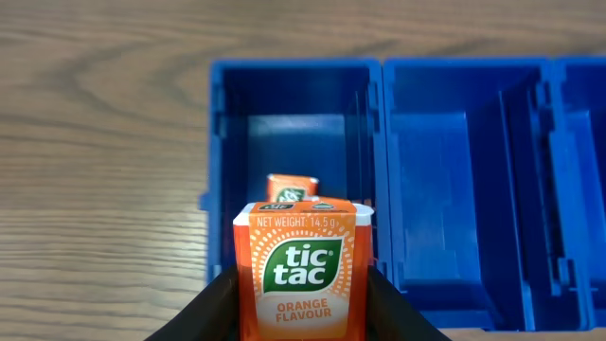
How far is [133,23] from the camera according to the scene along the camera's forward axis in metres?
0.269

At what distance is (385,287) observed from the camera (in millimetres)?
73

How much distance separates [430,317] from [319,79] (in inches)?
6.93

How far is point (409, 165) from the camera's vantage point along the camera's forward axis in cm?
24.9

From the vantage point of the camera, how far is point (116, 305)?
0.234 metres

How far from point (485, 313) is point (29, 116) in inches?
15.19

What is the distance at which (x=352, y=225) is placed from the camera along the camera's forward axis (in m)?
0.076

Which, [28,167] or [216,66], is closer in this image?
[216,66]

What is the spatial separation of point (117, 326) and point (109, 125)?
0.160m

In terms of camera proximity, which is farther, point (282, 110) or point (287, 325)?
point (282, 110)

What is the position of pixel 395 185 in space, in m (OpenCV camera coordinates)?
(0.054, 0.007, 0.167)

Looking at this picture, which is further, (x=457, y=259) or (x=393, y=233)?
(x=457, y=259)

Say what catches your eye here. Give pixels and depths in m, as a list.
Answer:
- orange mint box (303, 256): 0.077 m

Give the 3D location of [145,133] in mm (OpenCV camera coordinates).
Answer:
(-126, -32, 255)

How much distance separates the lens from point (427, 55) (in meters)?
0.266

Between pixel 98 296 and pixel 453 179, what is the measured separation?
294 mm

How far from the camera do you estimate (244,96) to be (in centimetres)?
21.4

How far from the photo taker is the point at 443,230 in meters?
0.242
